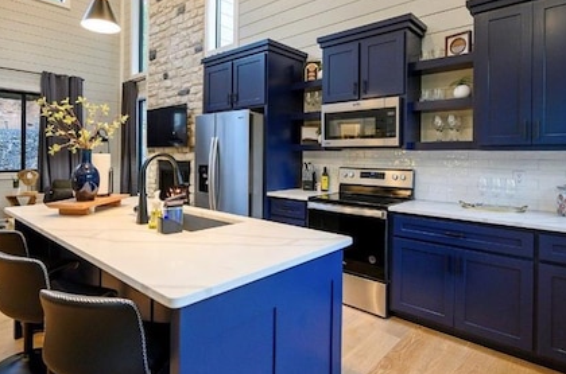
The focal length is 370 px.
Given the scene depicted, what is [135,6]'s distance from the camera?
6884 mm

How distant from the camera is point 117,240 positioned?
167cm

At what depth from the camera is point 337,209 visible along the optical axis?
3.31m

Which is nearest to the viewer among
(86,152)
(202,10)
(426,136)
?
(86,152)

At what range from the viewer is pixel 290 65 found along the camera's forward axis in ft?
13.6

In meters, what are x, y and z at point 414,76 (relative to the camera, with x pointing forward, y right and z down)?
(3.34, 1.16, -1.00)

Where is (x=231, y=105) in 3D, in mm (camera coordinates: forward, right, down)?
(4282, -630, -981)

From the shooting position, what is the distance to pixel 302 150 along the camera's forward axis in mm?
4261

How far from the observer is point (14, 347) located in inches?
96.1

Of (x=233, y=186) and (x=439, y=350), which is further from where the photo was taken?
(x=233, y=186)

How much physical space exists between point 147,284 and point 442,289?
239 cm

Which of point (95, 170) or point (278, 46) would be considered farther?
point (278, 46)

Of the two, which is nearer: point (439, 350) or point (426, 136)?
point (439, 350)

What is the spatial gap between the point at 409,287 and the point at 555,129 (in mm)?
1490

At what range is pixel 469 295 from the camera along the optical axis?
2760mm

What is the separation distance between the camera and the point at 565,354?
245cm

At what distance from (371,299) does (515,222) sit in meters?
1.25

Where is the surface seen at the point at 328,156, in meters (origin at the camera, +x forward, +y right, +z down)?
(4.18, 0.49, -0.36)

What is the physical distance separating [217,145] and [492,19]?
9.23ft

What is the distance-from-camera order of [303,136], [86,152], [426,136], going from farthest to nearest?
[303,136], [426,136], [86,152]

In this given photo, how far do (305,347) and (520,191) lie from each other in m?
2.38

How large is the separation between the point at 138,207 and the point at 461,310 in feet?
7.64

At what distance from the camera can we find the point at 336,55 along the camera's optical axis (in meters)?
3.60
